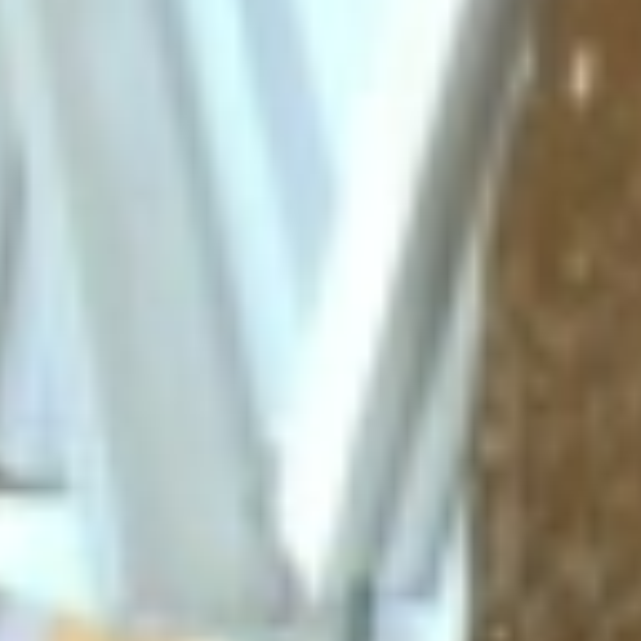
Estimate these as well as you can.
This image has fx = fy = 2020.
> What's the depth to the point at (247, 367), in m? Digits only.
0.142
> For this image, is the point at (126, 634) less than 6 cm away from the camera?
nope
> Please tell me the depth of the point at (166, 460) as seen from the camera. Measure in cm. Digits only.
13.7
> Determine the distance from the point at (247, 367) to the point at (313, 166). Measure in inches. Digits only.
0.6
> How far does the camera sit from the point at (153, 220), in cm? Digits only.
14.7
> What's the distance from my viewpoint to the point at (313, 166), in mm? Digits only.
146
